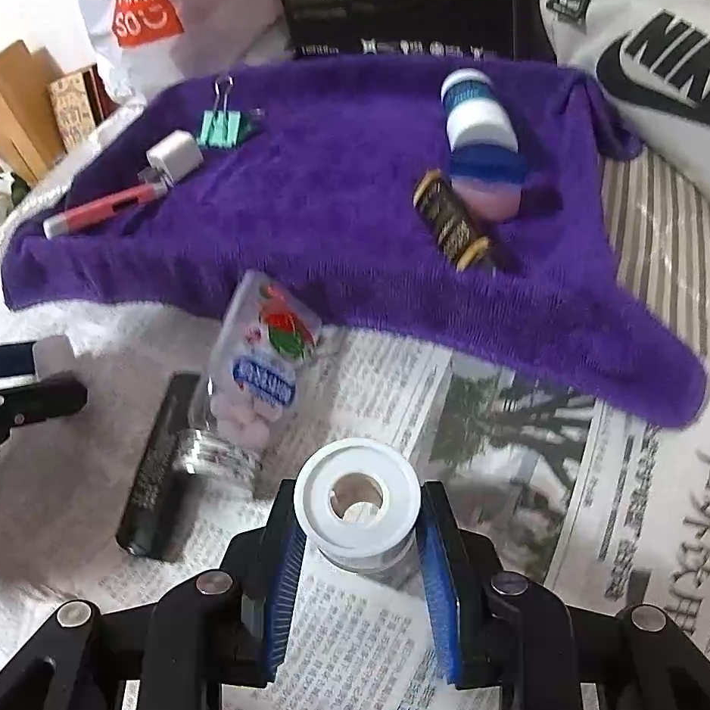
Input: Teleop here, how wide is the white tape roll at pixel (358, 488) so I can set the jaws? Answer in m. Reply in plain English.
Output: The breadth of the white tape roll at pixel (358, 488) is about 0.028 meters.
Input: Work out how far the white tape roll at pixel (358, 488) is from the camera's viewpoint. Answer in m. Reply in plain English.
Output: The distance from the camera to the white tape roll at pixel (358, 488) is 0.109 meters.
